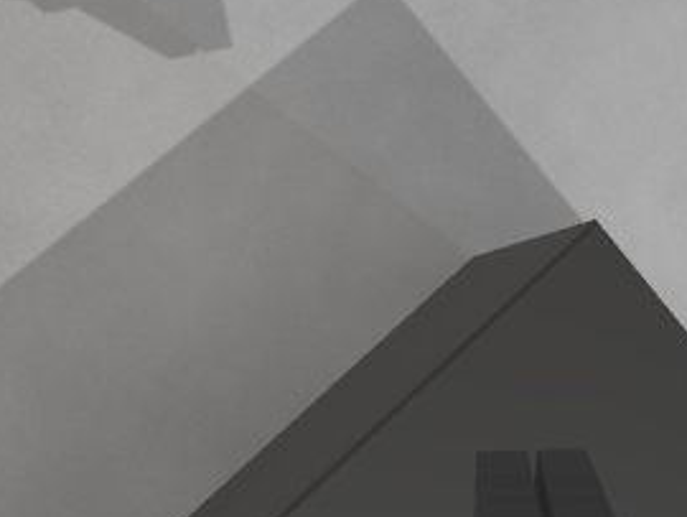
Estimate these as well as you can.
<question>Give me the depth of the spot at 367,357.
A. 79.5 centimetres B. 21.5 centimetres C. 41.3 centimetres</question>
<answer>B. 21.5 centimetres</answer>
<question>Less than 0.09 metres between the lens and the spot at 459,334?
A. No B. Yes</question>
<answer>A. No</answer>
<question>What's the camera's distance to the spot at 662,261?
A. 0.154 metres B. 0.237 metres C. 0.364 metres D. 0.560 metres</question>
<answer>B. 0.237 metres</answer>
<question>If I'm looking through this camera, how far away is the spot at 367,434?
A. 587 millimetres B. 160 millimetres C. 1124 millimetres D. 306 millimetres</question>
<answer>B. 160 millimetres</answer>
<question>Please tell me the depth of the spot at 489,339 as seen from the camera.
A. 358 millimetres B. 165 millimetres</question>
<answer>B. 165 millimetres</answer>
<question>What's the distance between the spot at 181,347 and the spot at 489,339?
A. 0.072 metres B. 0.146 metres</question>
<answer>A. 0.072 metres</answer>
